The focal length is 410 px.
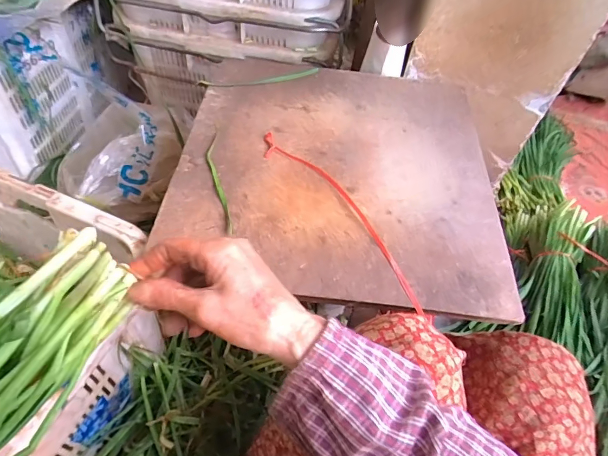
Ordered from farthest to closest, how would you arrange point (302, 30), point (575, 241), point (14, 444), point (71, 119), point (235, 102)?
point (71, 119)
point (575, 241)
point (302, 30)
point (235, 102)
point (14, 444)

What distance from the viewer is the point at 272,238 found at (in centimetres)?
47.7

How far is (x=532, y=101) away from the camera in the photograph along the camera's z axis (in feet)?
2.300

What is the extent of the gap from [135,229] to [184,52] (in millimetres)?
496

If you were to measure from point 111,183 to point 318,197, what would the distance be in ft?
1.329

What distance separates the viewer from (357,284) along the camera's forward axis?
0.451m

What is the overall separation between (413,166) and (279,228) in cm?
21.7

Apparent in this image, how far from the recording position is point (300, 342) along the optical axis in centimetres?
26.4

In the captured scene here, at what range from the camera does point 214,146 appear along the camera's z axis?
56.1cm

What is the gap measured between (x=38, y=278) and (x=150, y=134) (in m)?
0.579

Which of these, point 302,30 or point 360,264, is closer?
point 360,264

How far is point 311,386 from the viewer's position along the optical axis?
26.7cm

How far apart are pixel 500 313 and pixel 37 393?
425mm

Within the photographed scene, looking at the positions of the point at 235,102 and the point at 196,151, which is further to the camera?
the point at 235,102

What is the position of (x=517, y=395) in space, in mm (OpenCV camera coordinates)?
(224, 175, 424)

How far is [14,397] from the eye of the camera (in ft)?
0.764

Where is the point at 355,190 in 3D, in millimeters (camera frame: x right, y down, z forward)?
(68, -49, 536)

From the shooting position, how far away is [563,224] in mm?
822

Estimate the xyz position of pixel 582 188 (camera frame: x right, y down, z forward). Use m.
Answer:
(0.780, -0.111, 1.131)

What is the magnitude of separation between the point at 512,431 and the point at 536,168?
0.841 m

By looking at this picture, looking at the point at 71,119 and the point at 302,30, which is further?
the point at 71,119

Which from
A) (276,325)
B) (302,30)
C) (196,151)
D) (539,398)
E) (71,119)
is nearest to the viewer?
(276,325)

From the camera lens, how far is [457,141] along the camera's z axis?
59.6 cm
